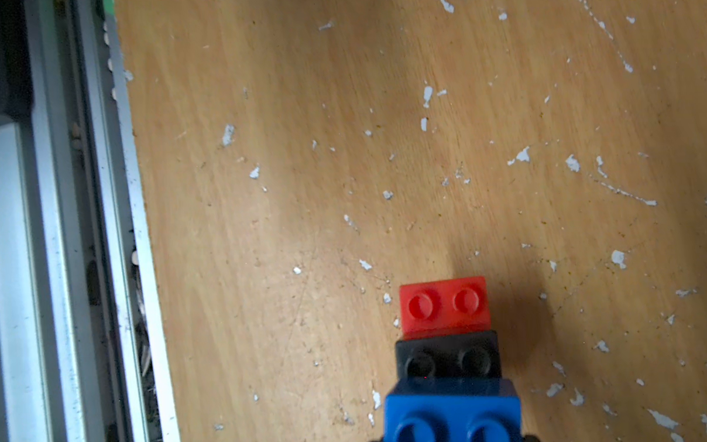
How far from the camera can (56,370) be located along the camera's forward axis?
242 mm

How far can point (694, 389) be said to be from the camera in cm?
15.2

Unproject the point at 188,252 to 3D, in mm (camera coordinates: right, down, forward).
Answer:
(-83, 16, 230)

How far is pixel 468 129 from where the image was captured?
0.198 metres

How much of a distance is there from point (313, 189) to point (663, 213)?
0.583 feet

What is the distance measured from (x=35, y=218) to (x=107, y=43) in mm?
109

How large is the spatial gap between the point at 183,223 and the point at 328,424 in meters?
0.124

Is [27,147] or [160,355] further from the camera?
[27,147]

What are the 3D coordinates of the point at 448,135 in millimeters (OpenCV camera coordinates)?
(51, -41, 200)

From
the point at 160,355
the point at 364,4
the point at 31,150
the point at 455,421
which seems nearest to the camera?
the point at 455,421

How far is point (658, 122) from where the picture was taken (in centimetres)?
17.2

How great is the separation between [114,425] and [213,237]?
0.115m

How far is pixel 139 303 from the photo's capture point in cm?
26.2

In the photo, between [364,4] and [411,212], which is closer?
[411,212]

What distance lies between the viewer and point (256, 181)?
8.88 inches

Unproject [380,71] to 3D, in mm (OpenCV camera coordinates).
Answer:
(16, -74, 215)

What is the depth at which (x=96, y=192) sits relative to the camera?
0.897 ft

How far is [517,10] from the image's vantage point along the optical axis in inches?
7.87

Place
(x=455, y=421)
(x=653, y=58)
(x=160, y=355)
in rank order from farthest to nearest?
(x=160, y=355)
(x=653, y=58)
(x=455, y=421)

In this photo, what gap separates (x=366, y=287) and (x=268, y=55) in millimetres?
130

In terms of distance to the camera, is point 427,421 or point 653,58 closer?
point 427,421

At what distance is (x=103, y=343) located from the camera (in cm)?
25.7

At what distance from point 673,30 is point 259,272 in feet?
0.803
